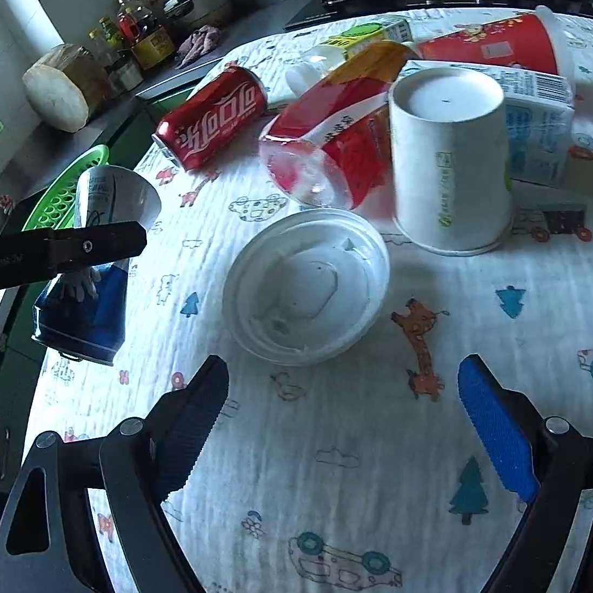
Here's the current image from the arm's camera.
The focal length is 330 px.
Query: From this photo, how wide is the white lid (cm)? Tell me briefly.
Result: About 9.5 cm across.
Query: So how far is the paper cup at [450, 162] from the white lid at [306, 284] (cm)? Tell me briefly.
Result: Best guess: 10.4 cm.
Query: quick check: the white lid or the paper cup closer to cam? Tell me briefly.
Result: Closer: the paper cup
